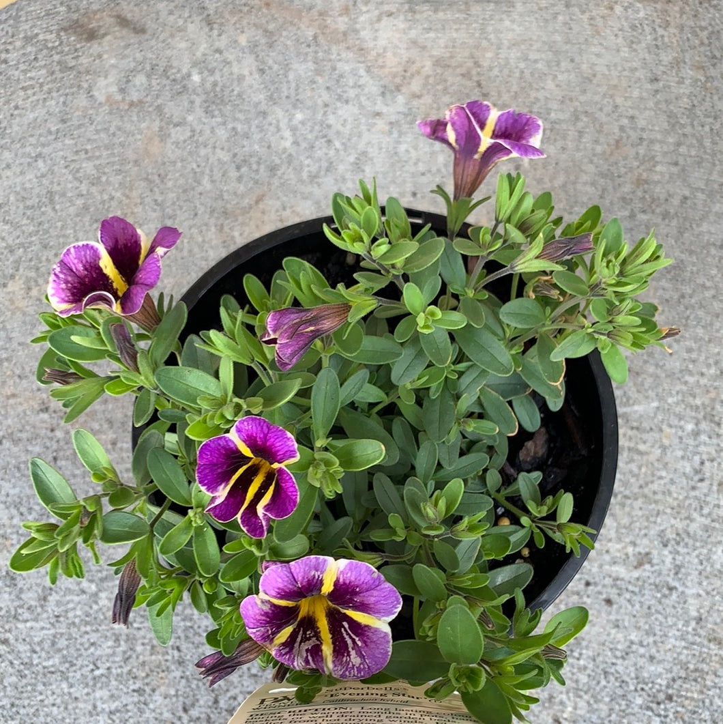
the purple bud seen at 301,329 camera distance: 25 cm
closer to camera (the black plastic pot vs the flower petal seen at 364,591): the flower petal
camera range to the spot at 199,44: 43 cm
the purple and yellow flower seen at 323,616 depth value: 25 cm
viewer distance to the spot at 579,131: 42 cm
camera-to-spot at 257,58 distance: 43 cm
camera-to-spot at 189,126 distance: 42 cm
